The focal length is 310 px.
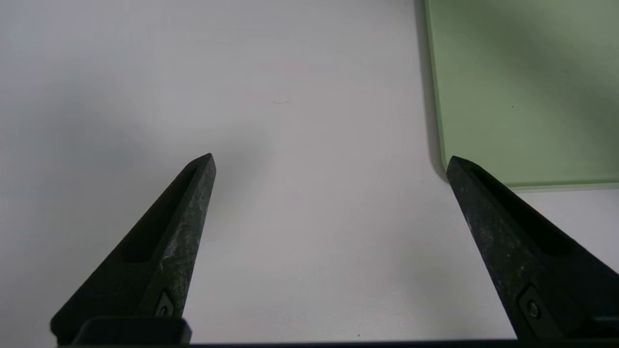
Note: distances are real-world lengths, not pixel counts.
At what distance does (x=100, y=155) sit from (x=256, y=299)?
186mm

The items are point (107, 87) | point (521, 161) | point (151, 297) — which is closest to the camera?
point (151, 297)

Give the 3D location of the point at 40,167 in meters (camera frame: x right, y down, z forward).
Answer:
(-0.231, -0.007, 0.265)

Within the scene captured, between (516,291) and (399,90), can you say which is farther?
(399,90)

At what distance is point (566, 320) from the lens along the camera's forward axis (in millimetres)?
68

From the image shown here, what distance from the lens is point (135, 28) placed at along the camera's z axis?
0.961 feet

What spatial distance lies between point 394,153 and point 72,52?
1.027 ft

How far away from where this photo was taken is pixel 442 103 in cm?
30.8

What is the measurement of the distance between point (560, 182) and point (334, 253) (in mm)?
238

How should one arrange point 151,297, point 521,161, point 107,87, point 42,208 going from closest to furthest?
point 151,297 < point 42,208 < point 107,87 < point 521,161

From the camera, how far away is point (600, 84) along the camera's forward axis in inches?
12.99

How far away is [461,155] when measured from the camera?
302 millimetres

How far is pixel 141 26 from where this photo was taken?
0.294 metres

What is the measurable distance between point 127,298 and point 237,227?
212mm

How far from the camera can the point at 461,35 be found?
1.061 ft

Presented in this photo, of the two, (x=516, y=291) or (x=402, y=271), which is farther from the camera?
(x=402, y=271)

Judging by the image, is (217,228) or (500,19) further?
(500,19)

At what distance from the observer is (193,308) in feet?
0.855

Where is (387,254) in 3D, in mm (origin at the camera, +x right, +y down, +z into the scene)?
(72, 71, 284)

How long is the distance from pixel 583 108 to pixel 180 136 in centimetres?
40.8

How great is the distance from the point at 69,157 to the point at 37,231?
0.066 m

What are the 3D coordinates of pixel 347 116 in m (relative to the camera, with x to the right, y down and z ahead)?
(0.037, -0.057, 0.300)

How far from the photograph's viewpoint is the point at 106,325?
57mm
